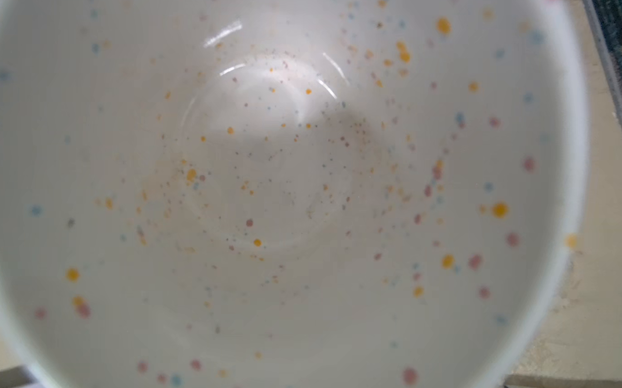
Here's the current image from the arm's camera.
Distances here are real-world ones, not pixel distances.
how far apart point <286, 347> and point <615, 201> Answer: That's roughly 33.6cm.
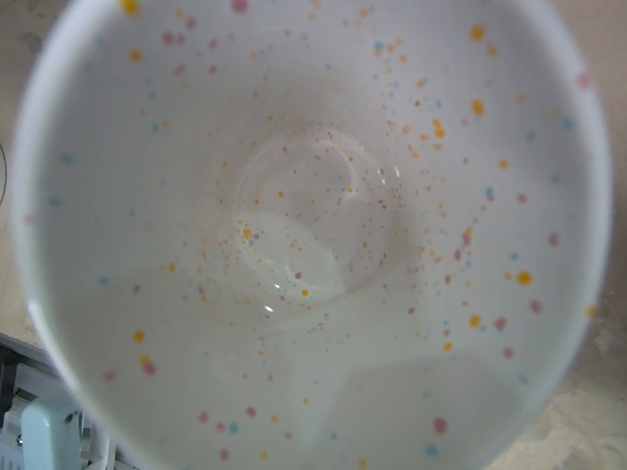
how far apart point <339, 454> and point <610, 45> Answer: That's roughly 22.3cm.
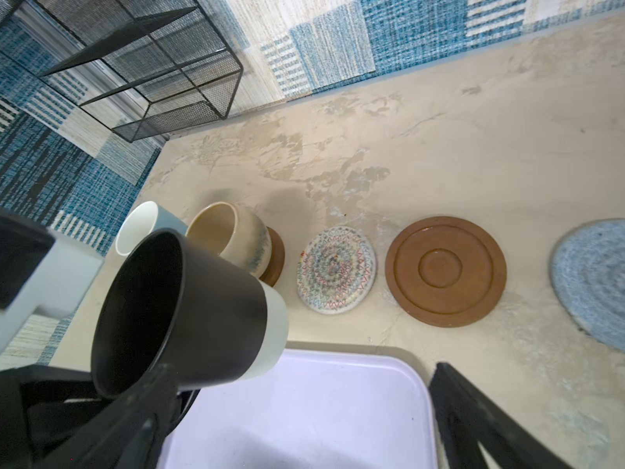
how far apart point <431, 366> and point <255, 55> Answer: That's roughly 56.7cm.
